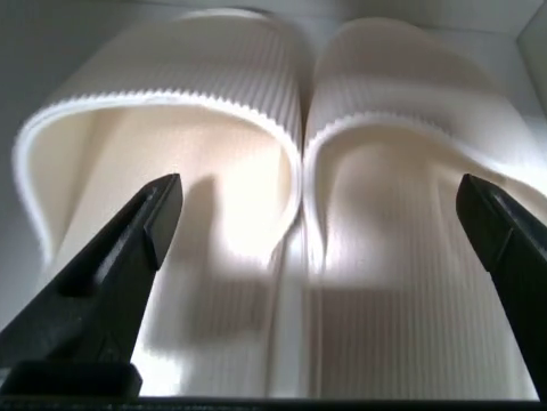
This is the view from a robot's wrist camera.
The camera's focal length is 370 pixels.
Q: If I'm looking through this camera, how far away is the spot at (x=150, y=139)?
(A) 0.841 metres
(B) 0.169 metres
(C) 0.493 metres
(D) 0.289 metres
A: (B)
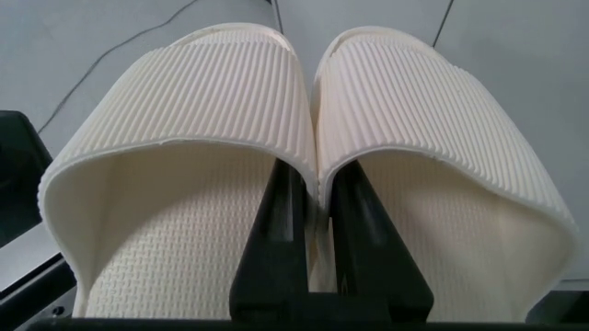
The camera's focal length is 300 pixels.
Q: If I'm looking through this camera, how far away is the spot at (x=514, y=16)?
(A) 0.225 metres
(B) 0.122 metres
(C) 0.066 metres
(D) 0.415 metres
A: (A)
